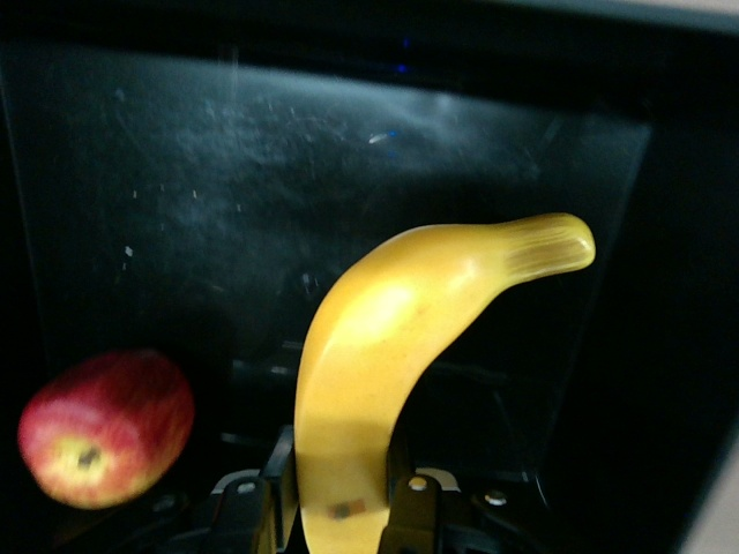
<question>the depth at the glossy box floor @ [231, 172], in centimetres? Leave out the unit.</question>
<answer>21.6</answer>
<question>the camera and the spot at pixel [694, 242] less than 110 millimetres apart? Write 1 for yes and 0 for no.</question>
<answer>0</answer>
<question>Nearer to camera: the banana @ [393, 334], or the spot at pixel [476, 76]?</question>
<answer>banana @ [393, 334]</answer>
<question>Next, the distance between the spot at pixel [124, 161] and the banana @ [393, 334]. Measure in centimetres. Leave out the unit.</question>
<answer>17.3</answer>
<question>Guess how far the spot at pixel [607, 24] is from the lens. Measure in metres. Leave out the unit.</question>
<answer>0.119</answer>
